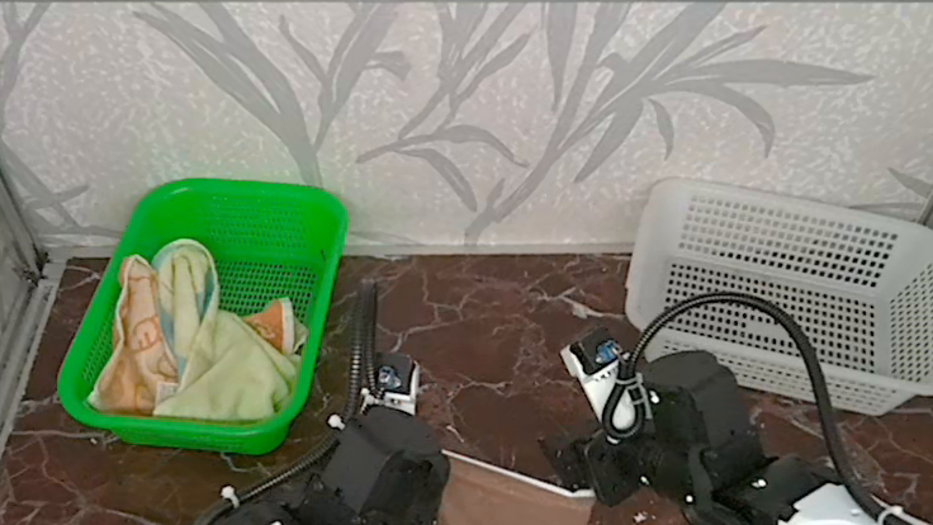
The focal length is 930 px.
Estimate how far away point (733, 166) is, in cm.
119.6
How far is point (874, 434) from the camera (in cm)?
106.8
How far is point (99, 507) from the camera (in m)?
1.002
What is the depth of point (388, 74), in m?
1.083
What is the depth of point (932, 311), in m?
1.066
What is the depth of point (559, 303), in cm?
119.3
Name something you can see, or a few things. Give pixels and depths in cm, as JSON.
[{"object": "peach patterned towel", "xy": [141, 370], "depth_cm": 103.3}, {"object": "green plastic basket", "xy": [282, 241], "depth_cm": 115.4}]
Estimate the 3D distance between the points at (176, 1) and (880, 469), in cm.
92.7
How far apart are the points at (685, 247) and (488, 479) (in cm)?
54.0
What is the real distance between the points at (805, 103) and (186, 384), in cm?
79.7
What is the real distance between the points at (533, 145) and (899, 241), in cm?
46.2
